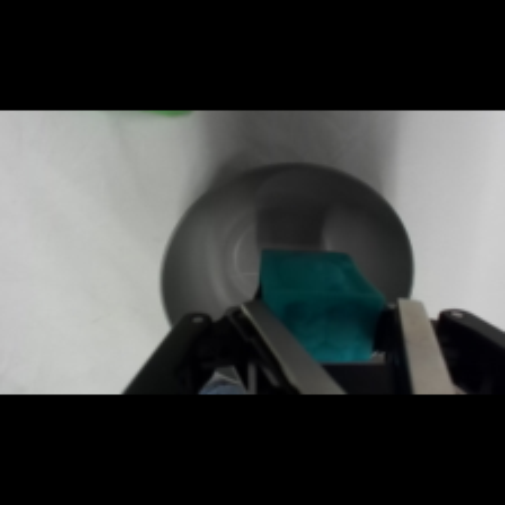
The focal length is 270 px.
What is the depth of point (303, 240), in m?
0.223
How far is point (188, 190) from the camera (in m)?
0.220
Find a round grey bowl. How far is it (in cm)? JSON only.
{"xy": [210, 264], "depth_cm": 22.6}
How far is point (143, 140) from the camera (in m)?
0.207
